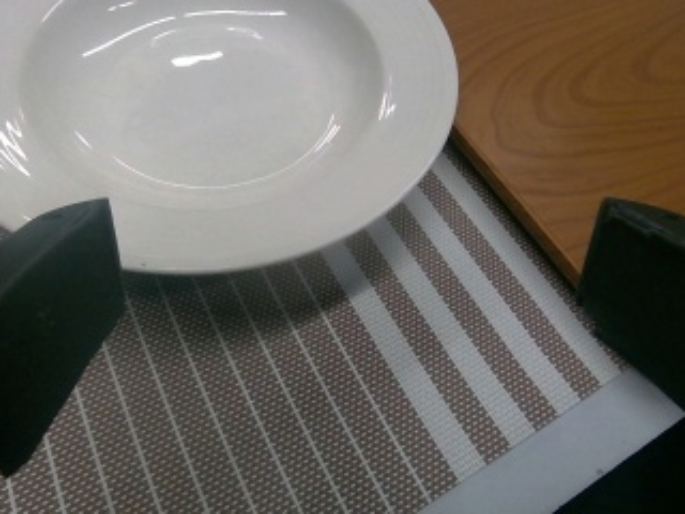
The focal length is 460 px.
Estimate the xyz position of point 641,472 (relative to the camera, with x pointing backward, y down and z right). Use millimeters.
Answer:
(-165, 75, 103)

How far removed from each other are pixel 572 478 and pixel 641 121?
0.590ft

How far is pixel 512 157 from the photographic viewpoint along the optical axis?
0.220 metres

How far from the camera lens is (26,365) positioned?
0.203 ft

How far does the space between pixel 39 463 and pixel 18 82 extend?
0.145 meters

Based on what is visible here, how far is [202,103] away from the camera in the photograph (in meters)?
0.210

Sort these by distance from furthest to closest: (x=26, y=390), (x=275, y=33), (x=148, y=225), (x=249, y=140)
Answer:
(x=275, y=33) → (x=249, y=140) → (x=148, y=225) → (x=26, y=390)

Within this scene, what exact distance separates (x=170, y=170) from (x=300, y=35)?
0.330ft

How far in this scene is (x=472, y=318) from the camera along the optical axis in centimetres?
18.4

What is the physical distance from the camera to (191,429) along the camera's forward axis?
15.2 cm

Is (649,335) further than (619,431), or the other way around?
(619,431)

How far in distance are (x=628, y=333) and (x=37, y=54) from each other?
0.235 meters

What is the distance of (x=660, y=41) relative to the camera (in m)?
0.272

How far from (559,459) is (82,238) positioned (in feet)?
0.542

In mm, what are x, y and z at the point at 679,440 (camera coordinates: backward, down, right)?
(-172, 66, 121)

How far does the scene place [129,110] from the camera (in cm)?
20.3

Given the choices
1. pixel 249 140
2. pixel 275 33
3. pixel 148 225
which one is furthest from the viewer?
pixel 275 33

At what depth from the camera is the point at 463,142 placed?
21.6 centimetres

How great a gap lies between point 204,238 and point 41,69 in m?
0.120

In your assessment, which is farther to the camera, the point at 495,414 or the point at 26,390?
the point at 495,414

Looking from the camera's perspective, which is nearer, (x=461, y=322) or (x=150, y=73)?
(x=461, y=322)

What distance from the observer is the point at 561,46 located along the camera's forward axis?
0.861 feet

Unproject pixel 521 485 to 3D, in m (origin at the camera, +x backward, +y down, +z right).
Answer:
(-0.158, 0.077, 0.060)
